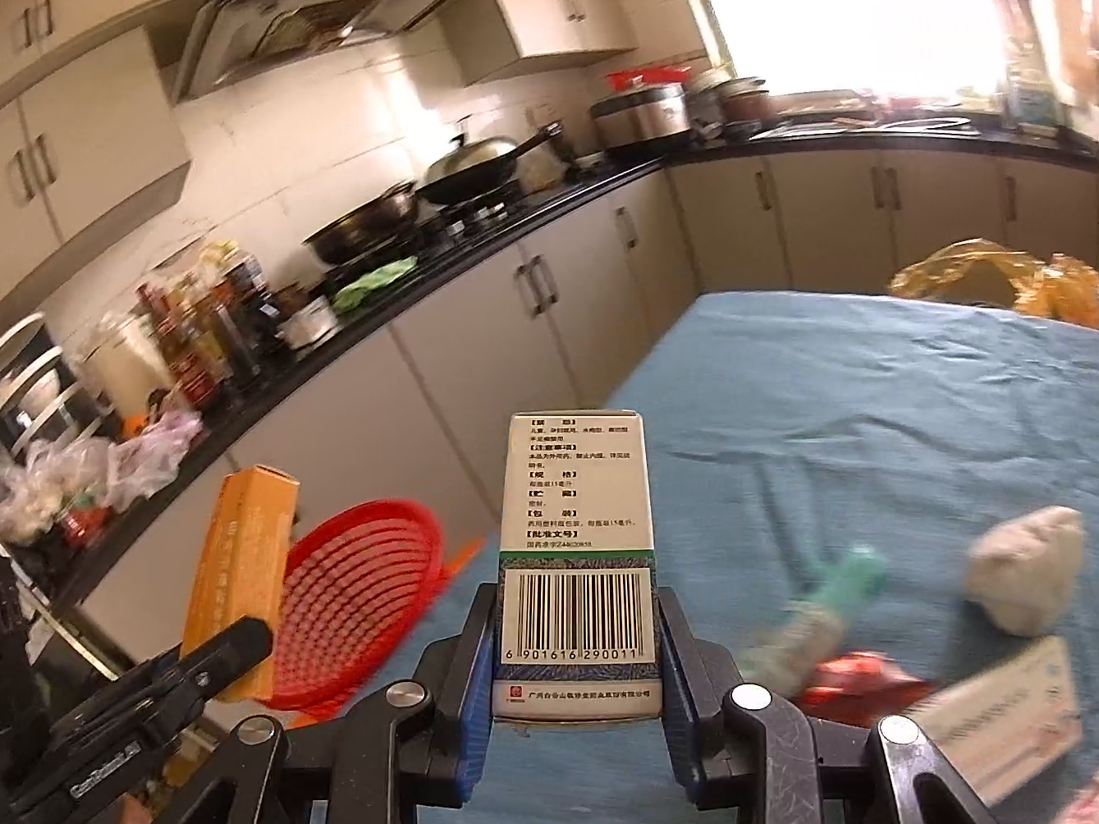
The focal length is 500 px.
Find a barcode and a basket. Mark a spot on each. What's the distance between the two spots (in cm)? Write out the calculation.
Barcode: at (579, 615), depth ≈ 10.1 cm
Basket: at (352, 607), depth ≈ 44.8 cm
Difference across the image ≈ 24.1 cm
Depth difference = 44.8 - 10.1 = 34.7 cm
Distance = sqrt(difference across the image^2 + depth difference^2) = sqrt(24.1^2 + 34.7^2) = 42.2 cm
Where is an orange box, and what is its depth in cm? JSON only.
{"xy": [239, 566], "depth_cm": 17.2}
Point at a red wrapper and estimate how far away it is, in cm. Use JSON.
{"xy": [858, 682], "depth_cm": 14.4}
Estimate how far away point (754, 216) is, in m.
1.402
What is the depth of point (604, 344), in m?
1.388
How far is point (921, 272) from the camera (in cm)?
74.4
